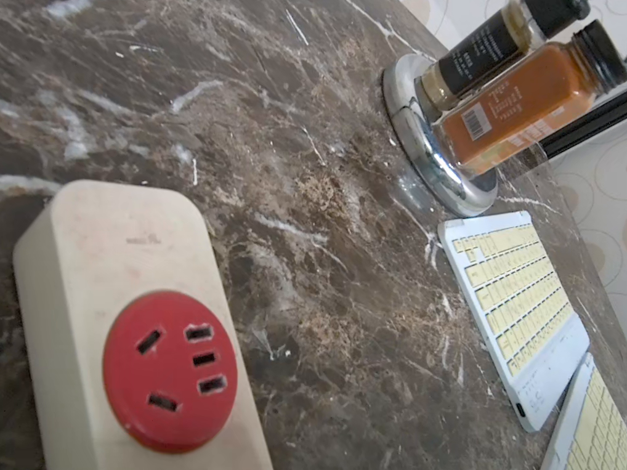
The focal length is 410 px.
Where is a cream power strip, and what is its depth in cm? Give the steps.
Location: (154, 446)
Endpoints: (39, 423), (250, 388)
Apparent size = √((250 − 39)² + (423 − 388)²) = 214 px
Actual size ≈ 5.1 cm
Distance from the camera = focal length × actual size ÷ apparent size = 410 × 5.1 ÷ 214 = 9.8 cm
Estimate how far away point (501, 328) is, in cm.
30.5
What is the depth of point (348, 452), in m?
0.171
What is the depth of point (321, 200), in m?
0.225
